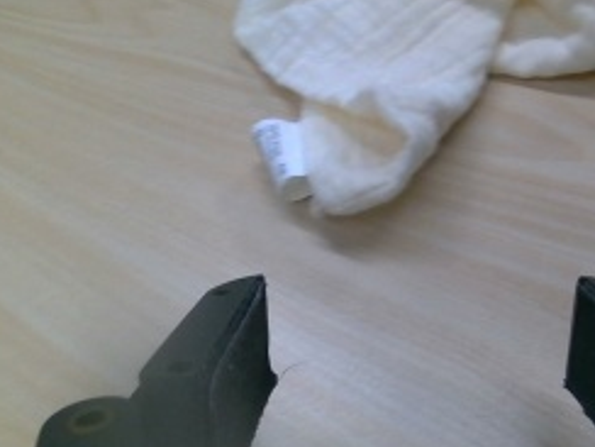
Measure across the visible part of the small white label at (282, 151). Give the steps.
Actual size ≈ 2.7 cm
Edges: (272, 119), (298, 198)
Apparent size = √((298 − 272)² + (198 − 119)²) = 83 px
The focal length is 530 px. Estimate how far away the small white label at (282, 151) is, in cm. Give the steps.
Depth = focal length × actual size ÷ apparent size = 530 × 2.7 ÷ 83 = 17.2 cm
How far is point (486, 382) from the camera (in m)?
0.13
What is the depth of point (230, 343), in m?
0.08
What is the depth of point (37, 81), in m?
0.24
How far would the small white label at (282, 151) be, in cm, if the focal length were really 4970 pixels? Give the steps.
Depth = focal length × actual size ÷ apparent size = 4970 × 2.7 ÷ 83 = 161.7 cm
